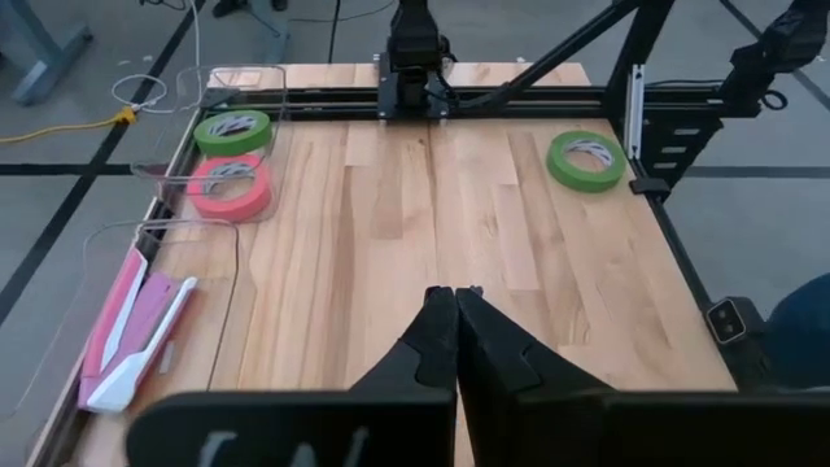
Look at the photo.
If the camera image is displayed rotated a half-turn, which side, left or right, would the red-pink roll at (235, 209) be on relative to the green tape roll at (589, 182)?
right
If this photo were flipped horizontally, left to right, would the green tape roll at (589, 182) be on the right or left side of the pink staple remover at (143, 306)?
left
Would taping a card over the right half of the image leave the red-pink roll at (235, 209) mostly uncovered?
yes
